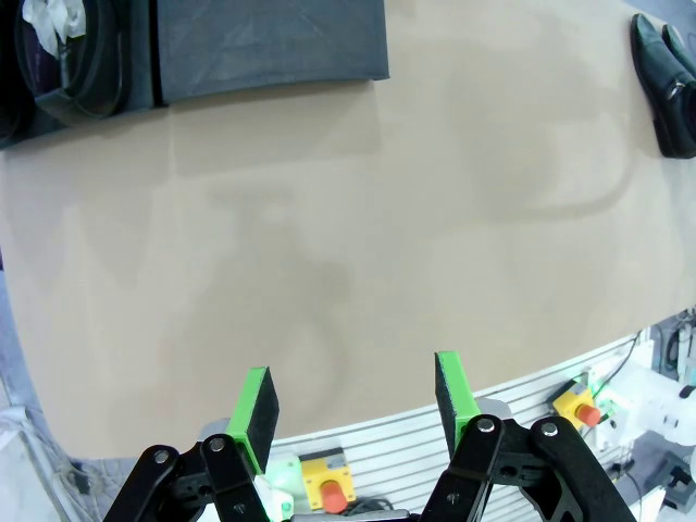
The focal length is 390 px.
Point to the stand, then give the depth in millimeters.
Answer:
(266, 37), 310 millimeters

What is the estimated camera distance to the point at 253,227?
0.40m

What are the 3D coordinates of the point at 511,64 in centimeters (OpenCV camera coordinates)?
(21.2, -26.5, 44.0)

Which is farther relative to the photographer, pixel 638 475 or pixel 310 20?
pixel 638 475

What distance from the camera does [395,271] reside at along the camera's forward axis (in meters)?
0.44

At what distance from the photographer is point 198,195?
1.256 feet

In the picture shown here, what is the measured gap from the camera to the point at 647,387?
1.978ft

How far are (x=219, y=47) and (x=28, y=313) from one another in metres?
0.36

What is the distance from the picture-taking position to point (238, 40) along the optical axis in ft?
1.00

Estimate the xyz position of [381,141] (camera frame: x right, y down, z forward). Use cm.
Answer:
(3.5, -13.7, 41.7)

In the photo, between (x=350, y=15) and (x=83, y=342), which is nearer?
(x=350, y=15)

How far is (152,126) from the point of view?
1.189 feet

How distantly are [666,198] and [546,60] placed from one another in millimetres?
342

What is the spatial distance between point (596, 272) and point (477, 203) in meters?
0.23

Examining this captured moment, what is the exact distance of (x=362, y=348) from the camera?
1.443 ft

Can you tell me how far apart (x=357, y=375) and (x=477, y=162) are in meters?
0.29

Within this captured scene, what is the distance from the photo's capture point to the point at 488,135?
1.454ft
